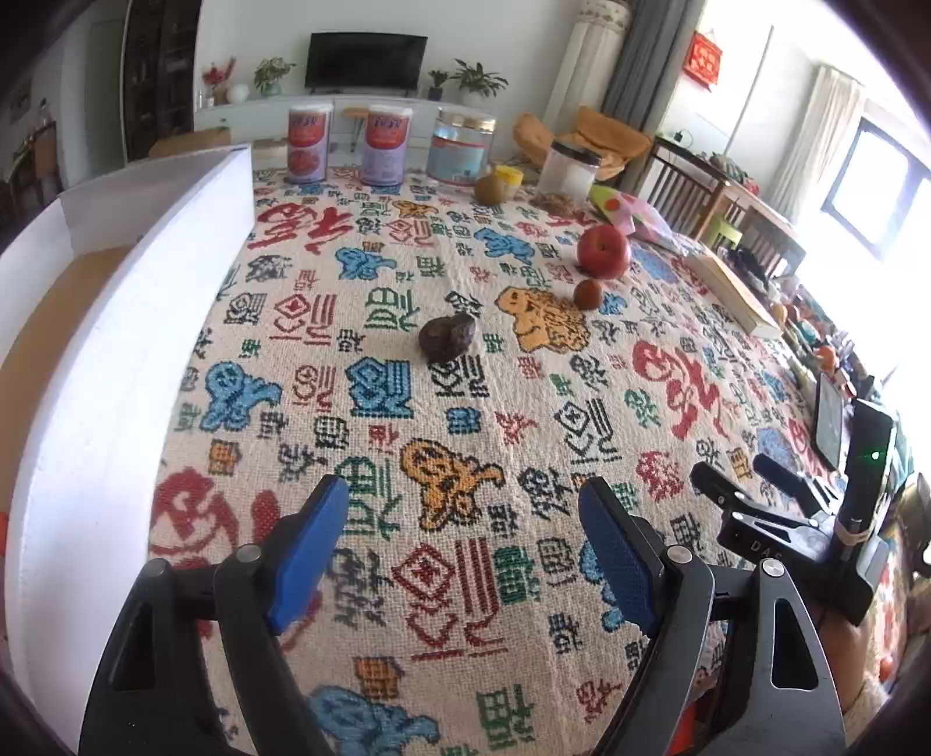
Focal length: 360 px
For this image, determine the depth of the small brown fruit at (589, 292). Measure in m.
0.335
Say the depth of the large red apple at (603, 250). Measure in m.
0.372
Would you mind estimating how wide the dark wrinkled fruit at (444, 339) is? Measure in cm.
4.0
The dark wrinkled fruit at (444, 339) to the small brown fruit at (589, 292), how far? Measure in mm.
177
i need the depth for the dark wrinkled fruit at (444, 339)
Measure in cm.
24.5
